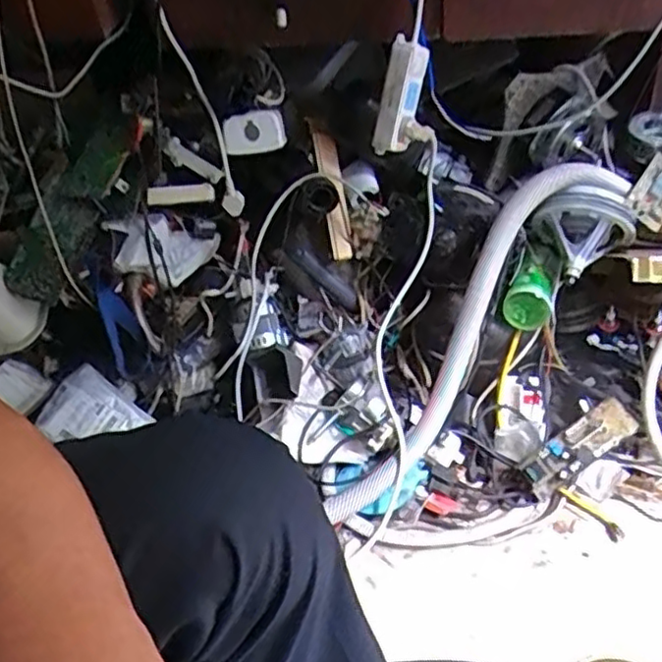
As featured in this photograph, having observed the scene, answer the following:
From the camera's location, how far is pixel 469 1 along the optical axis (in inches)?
33.72

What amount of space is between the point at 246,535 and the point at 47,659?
0.110 meters

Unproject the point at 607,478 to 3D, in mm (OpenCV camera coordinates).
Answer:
(405, 217, 1000)

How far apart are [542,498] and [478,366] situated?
214mm

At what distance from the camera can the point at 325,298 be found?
3.663 ft

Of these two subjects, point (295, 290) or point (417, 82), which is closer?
point (417, 82)

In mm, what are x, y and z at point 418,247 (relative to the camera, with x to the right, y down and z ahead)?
(134, -128, 1040)

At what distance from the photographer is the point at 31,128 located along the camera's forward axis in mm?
1012

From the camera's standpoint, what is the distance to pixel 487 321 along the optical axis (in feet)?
3.327

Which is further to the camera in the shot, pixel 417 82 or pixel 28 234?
pixel 28 234

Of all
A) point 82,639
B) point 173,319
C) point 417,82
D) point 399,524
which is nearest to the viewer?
point 82,639

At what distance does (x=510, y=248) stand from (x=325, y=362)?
33.1cm

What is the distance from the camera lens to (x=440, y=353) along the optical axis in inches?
42.01

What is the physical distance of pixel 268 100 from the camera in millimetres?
989

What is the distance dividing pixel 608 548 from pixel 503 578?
0.502 ft

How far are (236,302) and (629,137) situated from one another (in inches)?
26.23

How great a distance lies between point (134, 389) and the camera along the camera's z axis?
1060 millimetres

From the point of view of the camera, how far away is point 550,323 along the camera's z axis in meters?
1.023

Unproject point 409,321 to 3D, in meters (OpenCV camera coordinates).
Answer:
(0.126, -0.015, 1.104)

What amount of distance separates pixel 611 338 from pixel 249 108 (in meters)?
0.639

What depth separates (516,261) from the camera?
1.021 m

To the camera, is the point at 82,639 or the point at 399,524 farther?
the point at 399,524

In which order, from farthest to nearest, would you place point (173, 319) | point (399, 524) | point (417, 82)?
point (173, 319), point (399, 524), point (417, 82)
